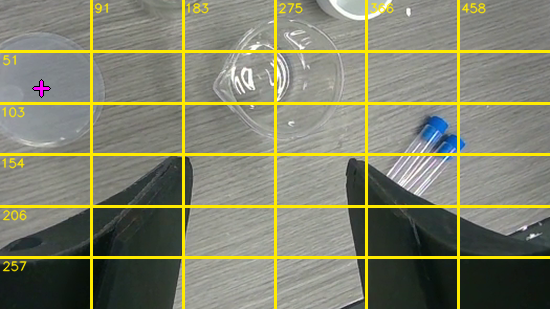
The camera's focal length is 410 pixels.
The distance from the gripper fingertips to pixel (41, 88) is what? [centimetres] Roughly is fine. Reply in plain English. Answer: About 15 cm straight-line.
